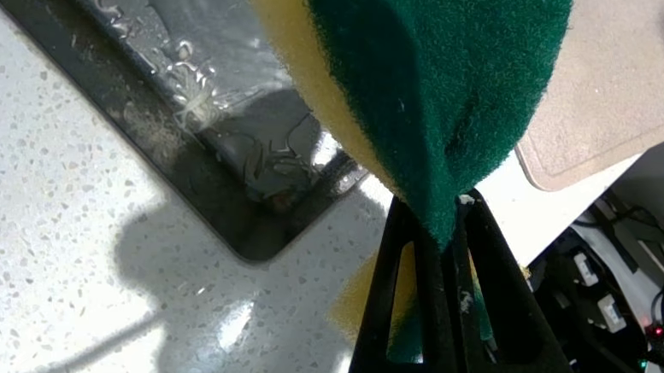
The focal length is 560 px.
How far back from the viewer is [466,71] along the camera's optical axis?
8.2 centimetres

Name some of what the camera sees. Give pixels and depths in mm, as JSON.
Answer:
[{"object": "sponge", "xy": [426, 55], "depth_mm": 80}]

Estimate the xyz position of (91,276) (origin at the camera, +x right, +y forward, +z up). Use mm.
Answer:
(-121, 293, -46)

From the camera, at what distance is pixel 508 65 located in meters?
0.083

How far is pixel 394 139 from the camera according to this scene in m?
0.082

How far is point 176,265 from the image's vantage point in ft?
0.971

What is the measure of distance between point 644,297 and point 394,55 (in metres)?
1.040

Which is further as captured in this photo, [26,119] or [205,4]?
[205,4]

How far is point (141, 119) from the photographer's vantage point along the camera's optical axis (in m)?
0.503

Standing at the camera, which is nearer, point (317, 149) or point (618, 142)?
point (618, 142)

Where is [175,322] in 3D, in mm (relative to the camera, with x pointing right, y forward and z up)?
(-80, 295, -71)

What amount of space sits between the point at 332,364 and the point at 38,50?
22.0 cm

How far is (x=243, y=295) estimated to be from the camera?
0.976ft

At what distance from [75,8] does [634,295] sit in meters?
0.943

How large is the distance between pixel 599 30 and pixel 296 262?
22.0 centimetres

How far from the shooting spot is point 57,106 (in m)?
0.296

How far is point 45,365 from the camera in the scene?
291mm

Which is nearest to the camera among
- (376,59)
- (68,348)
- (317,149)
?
(376,59)
